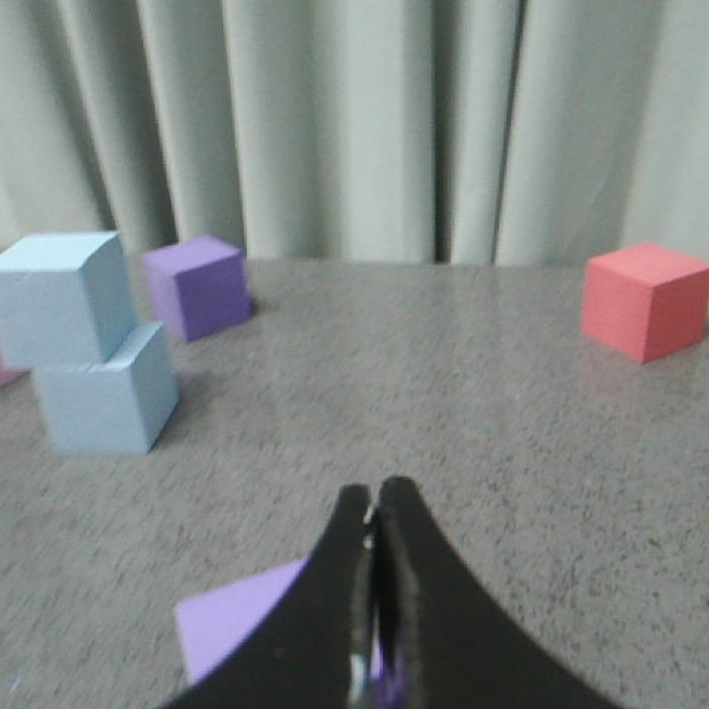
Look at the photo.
The pink cube at pixel x=647, y=291 stays where it is. Does the pale blue block at pixel x=111, y=406 need to be moved left or right to reach it?
right
Measured from the pale blue block at pixel x=111, y=406, is the purple cube at pixel x=197, y=284 up or down in the camera frame?
up
Across the image, toward the purple cube at pixel x=197, y=284, which way does the pink cube at pixel x=647, y=291 need to go? Left or right?
left
To head to the pink cube at pixel x=647, y=291, should the pale blue block at pixel x=111, y=406 move down or up in the image?
up
Would the robot find the purple cube at pixel x=197, y=284 too wide for its fingers, which open to 4.8 centimeters? (Y/N)
Y
